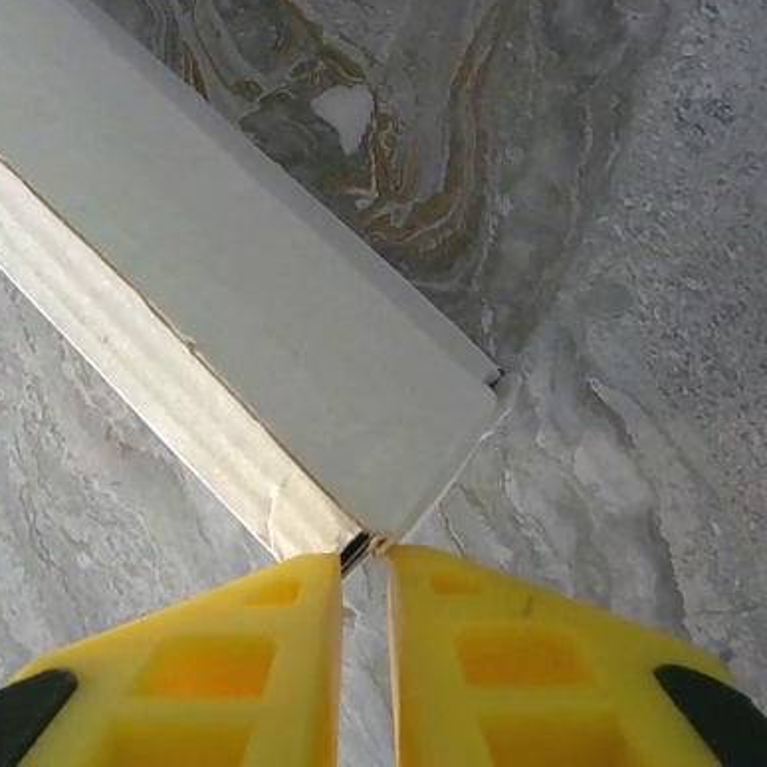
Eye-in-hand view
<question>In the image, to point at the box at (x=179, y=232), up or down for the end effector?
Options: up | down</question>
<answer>up</answer>
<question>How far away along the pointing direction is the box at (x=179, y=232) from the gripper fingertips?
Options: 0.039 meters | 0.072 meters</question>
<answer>0.039 meters</answer>
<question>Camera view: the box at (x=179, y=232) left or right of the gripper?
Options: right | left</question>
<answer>left</answer>
